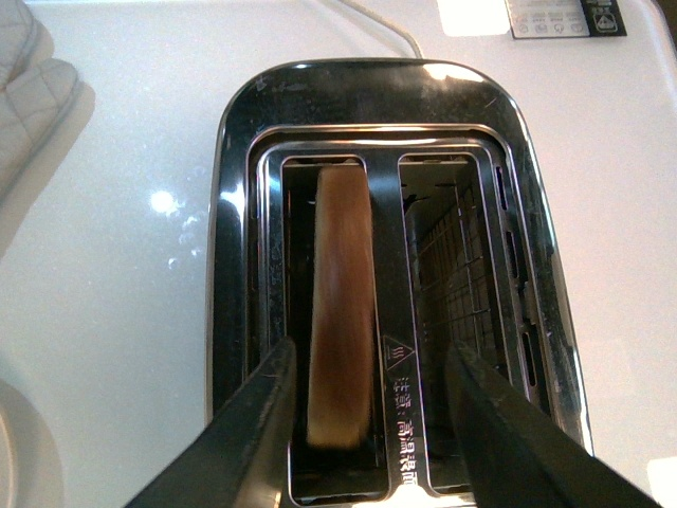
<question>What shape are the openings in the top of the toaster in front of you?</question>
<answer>Long rectangles with rounded corners</answer>
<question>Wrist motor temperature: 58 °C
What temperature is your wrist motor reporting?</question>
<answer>58 °C</answer>
<question>what depth is the spot at pixel (x=7, y=205) at
No need to be exact.</question>
<answer>approximately 14 inches</answer>
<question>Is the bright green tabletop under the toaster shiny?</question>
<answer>It's shiny, but white, not green.</answer>
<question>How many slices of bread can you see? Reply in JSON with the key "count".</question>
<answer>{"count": 1}</answer>
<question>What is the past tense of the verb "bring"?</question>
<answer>Brought</answer>
<question>Estimate the camera's range to the bread at (x=341, y=307). No need to be exact.</question>
<answer>approximately 6 inches</answer>
<question>How far does the toaster at (x=241, y=148) lie from the point of view of this shot? No need to be exact.</question>
<answer>approximately 7 inches</answer>
